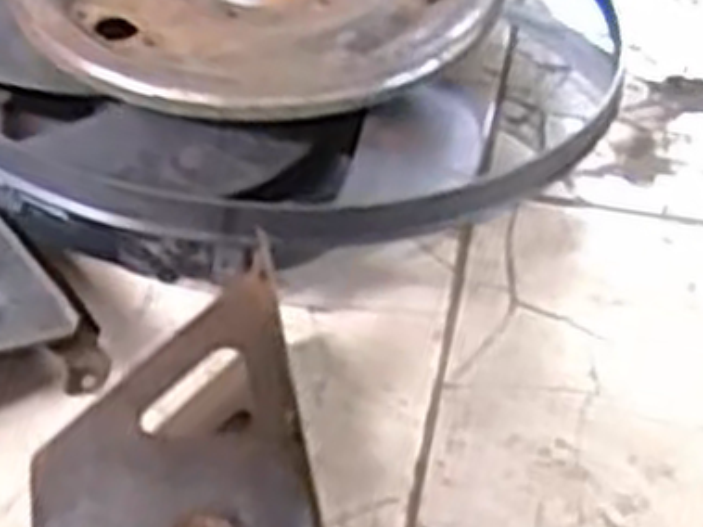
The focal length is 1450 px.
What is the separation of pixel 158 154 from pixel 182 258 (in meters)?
0.059

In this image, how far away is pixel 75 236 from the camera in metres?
0.830

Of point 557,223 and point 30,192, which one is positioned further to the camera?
point 557,223

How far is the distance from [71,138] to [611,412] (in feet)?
1.101

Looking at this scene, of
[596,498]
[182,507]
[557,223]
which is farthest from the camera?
[557,223]

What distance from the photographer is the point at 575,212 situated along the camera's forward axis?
922mm

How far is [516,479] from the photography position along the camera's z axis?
78.0 cm

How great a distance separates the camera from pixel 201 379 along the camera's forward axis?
0.785m

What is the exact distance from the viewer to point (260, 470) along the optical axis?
692 mm

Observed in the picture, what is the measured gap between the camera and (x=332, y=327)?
85.4cm

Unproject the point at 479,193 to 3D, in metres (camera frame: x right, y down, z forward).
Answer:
(0.071, -0.039, 0.802)

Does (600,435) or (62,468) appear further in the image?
(600,435)

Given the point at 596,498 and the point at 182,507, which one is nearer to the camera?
the point at 182,507

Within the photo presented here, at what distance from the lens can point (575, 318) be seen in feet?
2.827

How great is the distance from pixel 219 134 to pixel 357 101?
0.079 metres

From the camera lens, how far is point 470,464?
31.01 inches

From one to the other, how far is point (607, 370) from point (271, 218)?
217mm

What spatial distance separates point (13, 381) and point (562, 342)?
0.311 m

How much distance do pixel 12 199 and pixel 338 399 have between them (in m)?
0.213

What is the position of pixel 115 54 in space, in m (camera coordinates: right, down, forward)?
(-0.132, -0.118, 0.831)

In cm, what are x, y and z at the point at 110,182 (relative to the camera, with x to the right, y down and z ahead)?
(-12.6, -4.2, 77.5)

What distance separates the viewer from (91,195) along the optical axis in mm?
783

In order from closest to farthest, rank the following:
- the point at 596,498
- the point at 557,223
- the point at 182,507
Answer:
1. the point at 182,507
2. the point at 596,498
3. the point at 557,223
